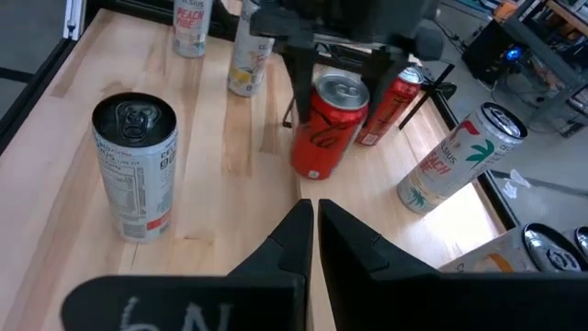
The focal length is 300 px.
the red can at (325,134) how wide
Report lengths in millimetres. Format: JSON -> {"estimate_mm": 49}
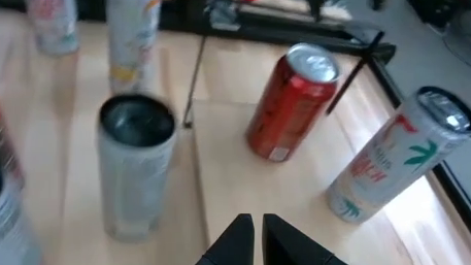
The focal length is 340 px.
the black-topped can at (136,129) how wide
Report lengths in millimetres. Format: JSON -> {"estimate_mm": 49}
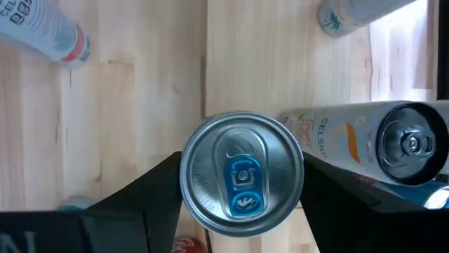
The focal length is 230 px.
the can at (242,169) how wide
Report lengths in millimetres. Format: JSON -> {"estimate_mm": 51}
